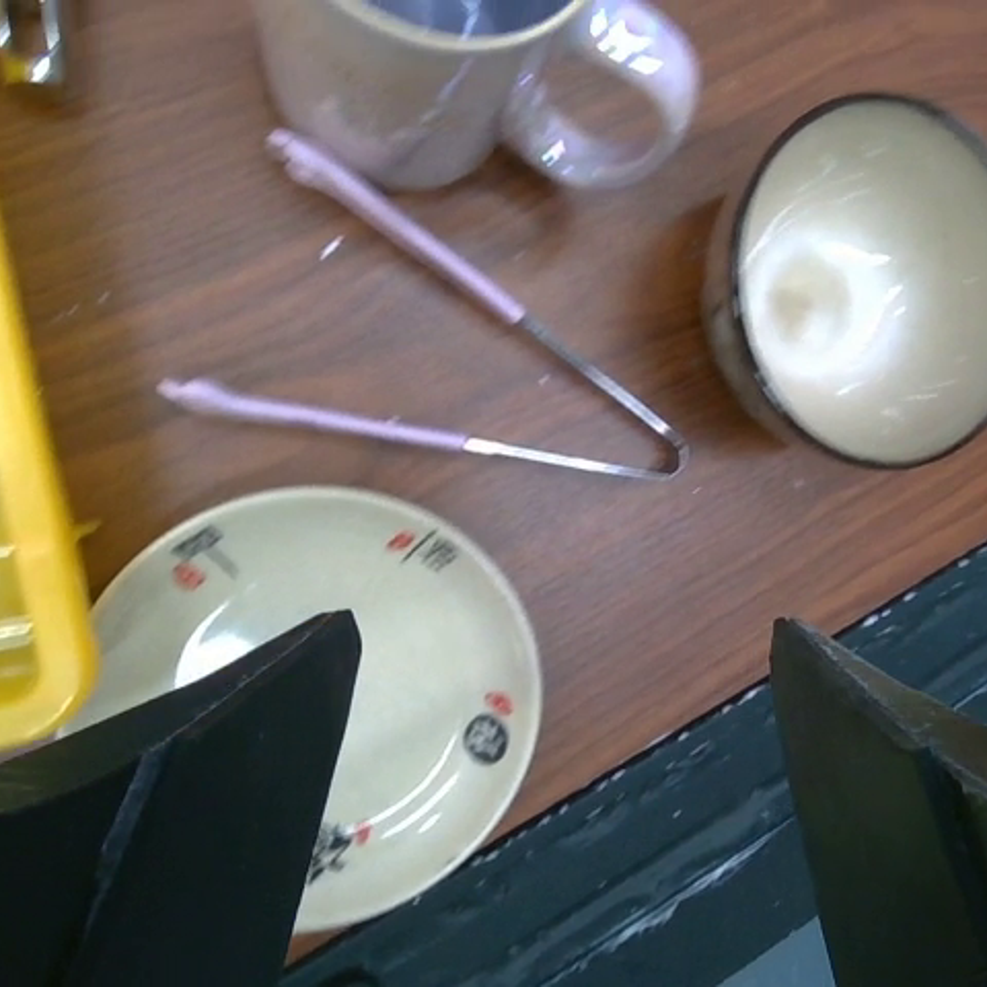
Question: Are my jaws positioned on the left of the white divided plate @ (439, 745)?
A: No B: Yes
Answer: A

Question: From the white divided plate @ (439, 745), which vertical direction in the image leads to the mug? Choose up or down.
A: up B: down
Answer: A

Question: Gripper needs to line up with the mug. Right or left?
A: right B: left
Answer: B

